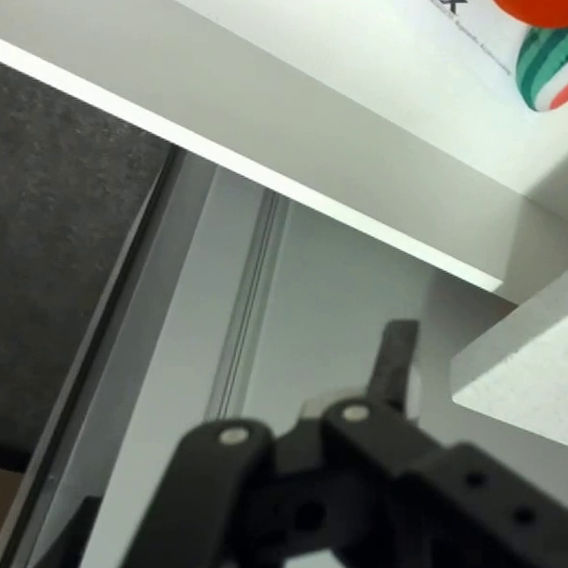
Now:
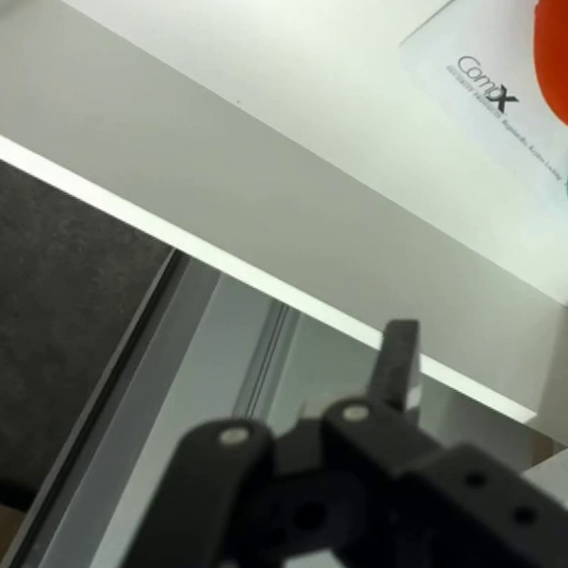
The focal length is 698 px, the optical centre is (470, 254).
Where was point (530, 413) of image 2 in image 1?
[497, 282]
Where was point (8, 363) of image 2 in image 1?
out of view
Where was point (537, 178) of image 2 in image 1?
[488, 73]
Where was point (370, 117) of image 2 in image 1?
[337, 25]
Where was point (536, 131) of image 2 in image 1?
[485, 30]
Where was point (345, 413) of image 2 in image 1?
on the gripper
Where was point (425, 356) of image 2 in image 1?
[402, 234]
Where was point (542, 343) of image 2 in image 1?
[504, 227]
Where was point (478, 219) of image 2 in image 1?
[439, 117]
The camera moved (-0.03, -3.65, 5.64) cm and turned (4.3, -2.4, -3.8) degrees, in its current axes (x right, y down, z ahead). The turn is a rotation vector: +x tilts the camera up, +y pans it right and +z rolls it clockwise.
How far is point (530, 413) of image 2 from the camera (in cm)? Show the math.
Match in image 1: (497, 282)
Lens distortion: small
With the camera's turn undone = (497, 282) rotated by (-4.3, 2.4, 3.8) degrees = (523, 338)
Shift in y = 338 - 413 = -75 px
Pixels from centre = 338 - 254 = 84 px
Depth = (focal length · move down - pixels from centre · move ahead) / shift = (698 · (-3.65) - 84 · 5.64) / (-75) = (-2547.7 - 473.76) / (-75) = -3021.46 / (-75) = 40.3 cm
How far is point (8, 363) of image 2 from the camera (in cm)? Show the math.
Match in image 1: out of view, so can't triangulate
Estimated depth ≈ 192.0 cm
